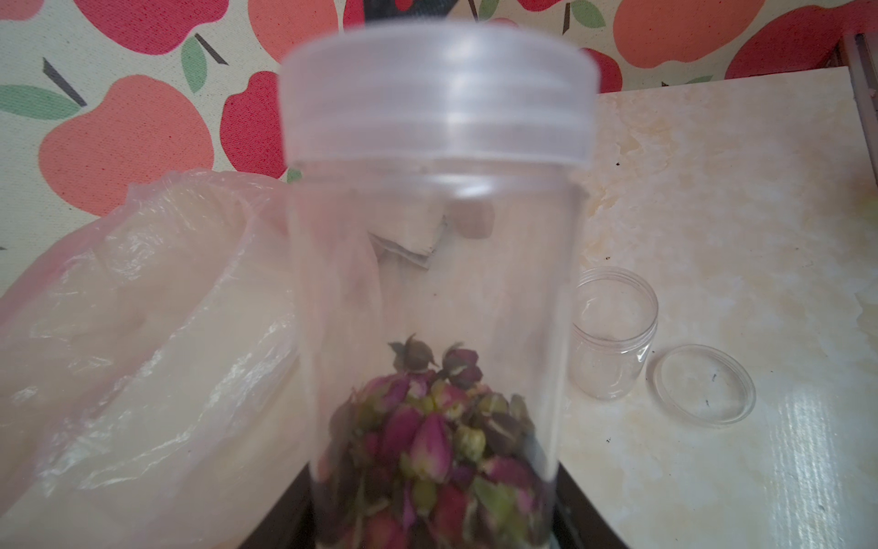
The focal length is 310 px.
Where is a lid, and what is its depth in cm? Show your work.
Pixel: (705, 387)
Endpoints: (689, 419), (721, 352)
Size in pixels = √((721 − 689)² + (419 − 352)²) = 74 px
True size ≈ 7.0 cm
Distance = focal length × true size ÷ size in pixels = 310 × 7.0 ÷ 74 = 29.3 cm
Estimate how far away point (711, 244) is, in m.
0.339
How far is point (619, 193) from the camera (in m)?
0.420
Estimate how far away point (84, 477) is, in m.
0.120
